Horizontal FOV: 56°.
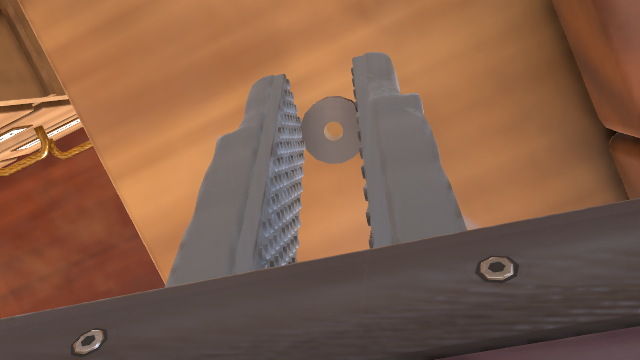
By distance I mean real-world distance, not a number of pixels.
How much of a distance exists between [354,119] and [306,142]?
16 mm

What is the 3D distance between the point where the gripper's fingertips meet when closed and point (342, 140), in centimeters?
1.3

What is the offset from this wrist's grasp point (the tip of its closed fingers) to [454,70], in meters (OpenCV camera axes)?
(0.050, -0.018, 0.047)

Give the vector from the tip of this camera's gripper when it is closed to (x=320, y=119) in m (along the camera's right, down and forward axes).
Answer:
(-0.002, 0.006, -0.001)

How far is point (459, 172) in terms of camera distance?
23.9cm

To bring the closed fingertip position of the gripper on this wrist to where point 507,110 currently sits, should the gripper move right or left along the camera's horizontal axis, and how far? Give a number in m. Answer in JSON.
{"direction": "right", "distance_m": 0.071}

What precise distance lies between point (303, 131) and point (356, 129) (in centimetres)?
1.6

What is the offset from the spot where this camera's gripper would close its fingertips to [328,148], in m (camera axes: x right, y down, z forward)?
(0.000, 0.015, 0.001)

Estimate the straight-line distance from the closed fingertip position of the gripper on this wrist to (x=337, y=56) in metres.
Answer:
0.057

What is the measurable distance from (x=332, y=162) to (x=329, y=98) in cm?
2.0

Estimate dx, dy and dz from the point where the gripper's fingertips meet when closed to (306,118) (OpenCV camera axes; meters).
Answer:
(-0.006, 0.005, 0.000)

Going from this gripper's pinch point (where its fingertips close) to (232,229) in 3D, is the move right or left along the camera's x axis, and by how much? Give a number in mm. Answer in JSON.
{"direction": "left", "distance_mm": 18}

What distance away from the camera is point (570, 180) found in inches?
9.24

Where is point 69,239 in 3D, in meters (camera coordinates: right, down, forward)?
(-0.495, 0.118, 1.181)

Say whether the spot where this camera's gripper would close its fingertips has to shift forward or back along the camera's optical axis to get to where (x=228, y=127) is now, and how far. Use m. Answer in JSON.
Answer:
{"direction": "forward", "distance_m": 0.061}

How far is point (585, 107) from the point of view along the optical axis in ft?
0.751

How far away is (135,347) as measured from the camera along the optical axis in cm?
7.2

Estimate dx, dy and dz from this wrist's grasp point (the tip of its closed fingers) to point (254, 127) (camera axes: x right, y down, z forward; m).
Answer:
(-0.018, 0.012, -0.038)

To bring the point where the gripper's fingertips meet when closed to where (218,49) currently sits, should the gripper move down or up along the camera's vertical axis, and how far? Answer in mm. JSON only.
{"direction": "up", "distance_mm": 28}

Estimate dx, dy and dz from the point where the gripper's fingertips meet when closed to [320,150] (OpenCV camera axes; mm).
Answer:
(-2, 15, 1)
